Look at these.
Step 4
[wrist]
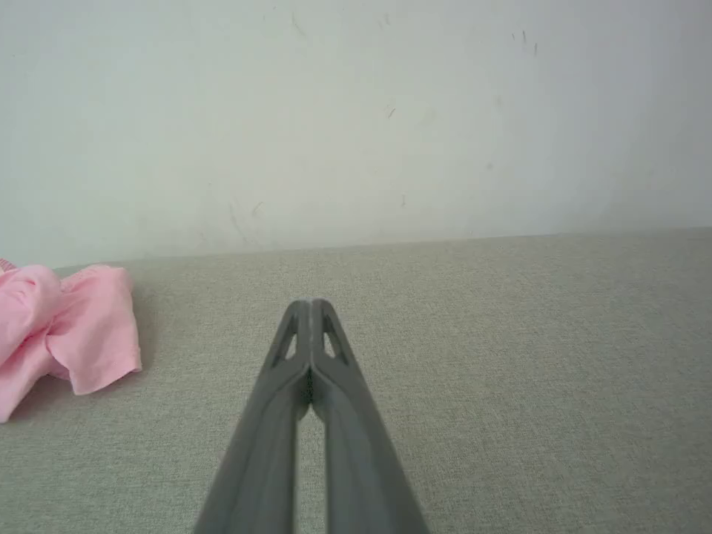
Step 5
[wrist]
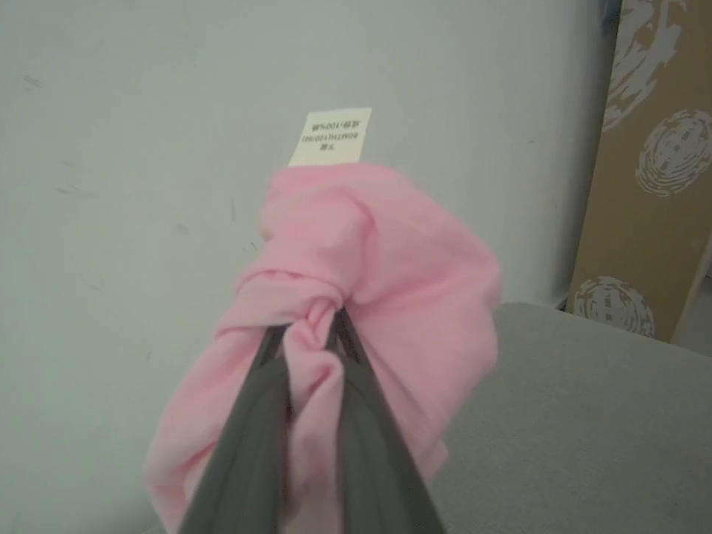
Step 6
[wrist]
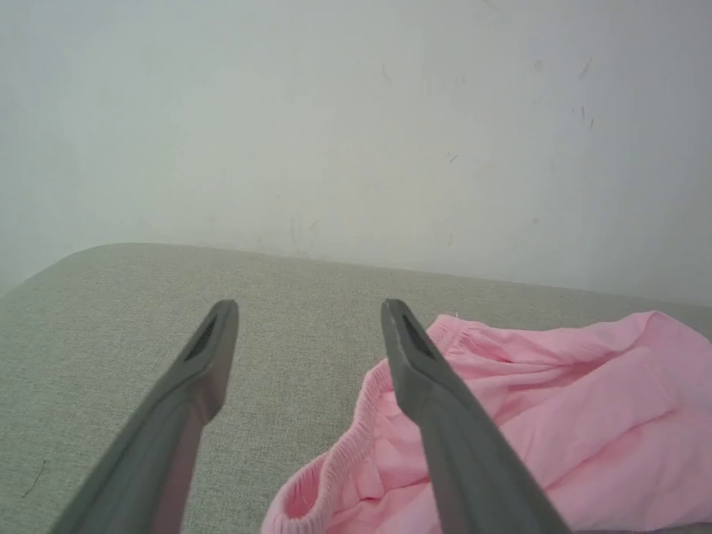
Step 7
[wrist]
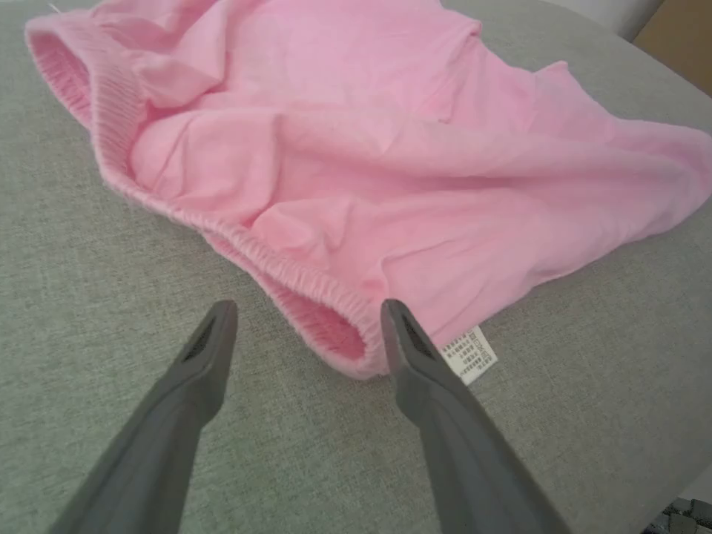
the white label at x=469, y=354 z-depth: 157 mm
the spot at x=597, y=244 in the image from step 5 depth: 954 mm
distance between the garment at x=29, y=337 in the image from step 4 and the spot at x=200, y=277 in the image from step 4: 170 mm
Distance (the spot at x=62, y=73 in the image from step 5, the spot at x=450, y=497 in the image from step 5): 515 mm
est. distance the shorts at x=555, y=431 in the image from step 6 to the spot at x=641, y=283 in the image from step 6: 565 mm
